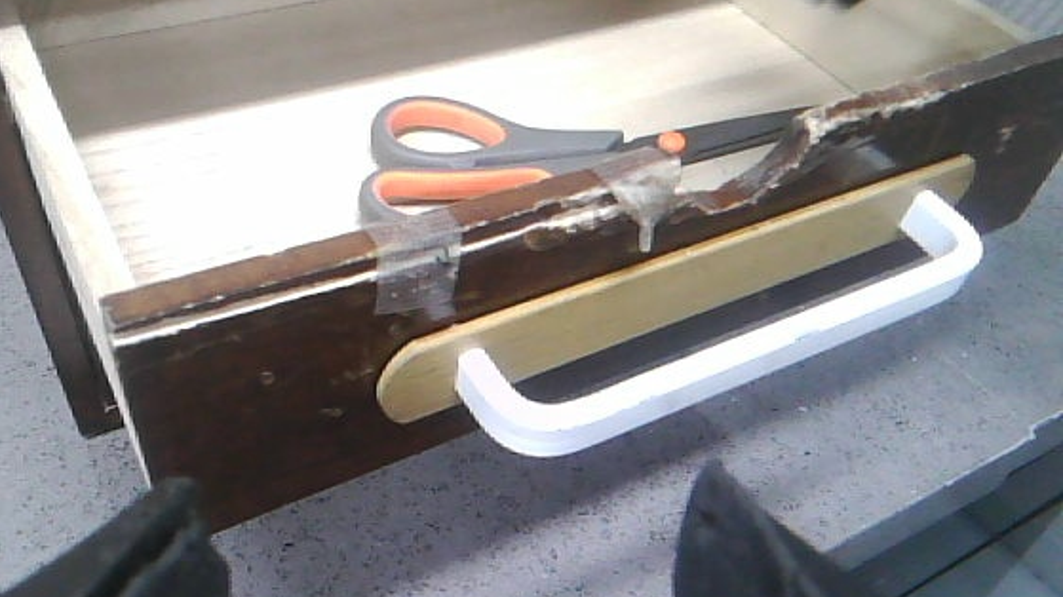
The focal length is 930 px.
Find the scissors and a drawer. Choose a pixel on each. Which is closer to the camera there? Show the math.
Scissors: at (516, 154), depth ≈ 32.9 cm
Drawer: at (173, 84), depth ≈ 36.3 cm
Comparison: 32.9 < 36.3
Closer to the camera: scissors
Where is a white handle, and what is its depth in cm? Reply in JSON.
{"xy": [541, 430], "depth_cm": 21.6}
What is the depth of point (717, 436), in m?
0.41
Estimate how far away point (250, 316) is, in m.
0.19
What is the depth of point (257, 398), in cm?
20.7
